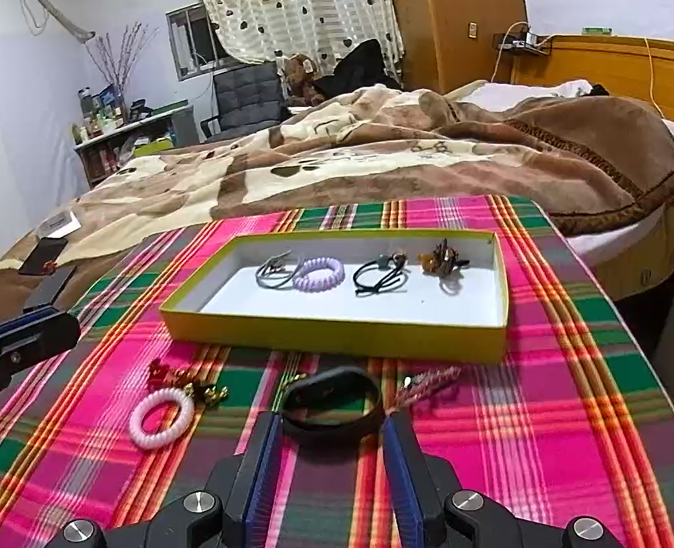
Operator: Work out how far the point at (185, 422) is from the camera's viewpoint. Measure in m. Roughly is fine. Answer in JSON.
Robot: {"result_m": 0.25}
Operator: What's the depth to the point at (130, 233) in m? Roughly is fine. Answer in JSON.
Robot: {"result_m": 0.82}
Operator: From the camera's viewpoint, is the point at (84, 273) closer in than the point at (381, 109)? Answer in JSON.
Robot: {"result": true}
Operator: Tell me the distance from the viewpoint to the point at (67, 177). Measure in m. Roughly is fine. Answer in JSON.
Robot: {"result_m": 2.09}
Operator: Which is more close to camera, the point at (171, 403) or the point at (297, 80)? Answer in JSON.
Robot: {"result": "point at (171, 403)"}
